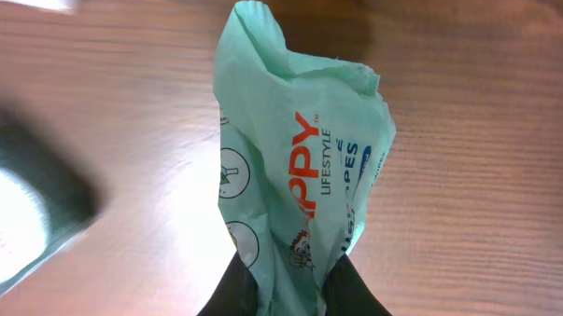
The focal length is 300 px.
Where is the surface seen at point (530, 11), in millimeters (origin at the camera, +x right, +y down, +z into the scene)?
(105, -62, 126)

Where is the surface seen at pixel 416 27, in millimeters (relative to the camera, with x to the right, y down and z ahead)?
(57, -55, 127)

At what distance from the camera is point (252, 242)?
0.241 feet

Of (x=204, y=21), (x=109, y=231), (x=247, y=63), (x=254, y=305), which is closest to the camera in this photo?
(x=254, y=305)

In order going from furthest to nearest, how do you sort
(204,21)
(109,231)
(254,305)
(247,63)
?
1. (109,231)
2. (204,21)
3. (247,63)
4. (254,305)

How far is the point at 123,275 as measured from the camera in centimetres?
16.6

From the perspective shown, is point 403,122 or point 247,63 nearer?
point 247,63

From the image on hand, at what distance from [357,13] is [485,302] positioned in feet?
0.60

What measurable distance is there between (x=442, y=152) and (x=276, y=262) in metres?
0.11

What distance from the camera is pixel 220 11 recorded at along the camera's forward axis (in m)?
0.12

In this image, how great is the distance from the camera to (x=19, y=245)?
0.13m

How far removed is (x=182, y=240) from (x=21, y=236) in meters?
0.07

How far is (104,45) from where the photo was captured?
0.408 feet

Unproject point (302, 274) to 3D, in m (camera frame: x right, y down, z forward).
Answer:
(0.005, 0.028, 0.074)

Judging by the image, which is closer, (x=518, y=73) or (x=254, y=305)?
(x=254, y=305)

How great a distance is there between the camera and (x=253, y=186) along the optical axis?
7.8 cm

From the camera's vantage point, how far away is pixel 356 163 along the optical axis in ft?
0.26

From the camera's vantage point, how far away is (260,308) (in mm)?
61

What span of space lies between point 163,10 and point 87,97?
0.05m

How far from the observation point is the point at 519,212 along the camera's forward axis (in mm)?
161

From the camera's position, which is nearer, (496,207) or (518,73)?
(518,73)

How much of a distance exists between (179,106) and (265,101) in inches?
2.76

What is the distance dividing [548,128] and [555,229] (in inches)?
2.42
